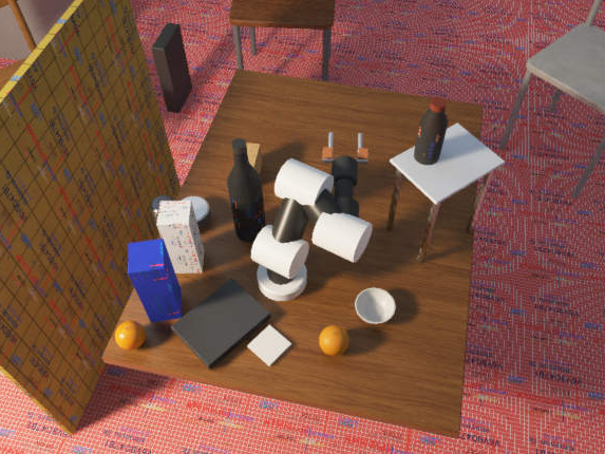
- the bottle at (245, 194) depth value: 1.3 metres
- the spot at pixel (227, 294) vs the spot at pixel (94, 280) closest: the spot at pixel (227, 294)
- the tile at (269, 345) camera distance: 1.3 metres
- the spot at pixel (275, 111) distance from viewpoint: 1.7 metres
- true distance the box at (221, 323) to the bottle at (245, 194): 0.3 metres
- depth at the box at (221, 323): 1.3 metres
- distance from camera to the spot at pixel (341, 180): 1.2 metres
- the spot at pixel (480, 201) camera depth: 1.3 metres
